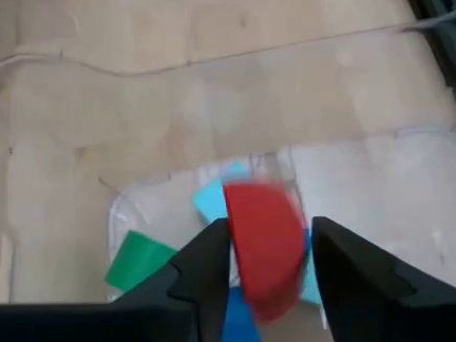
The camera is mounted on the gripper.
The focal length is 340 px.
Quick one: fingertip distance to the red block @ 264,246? 1.3 centimetres
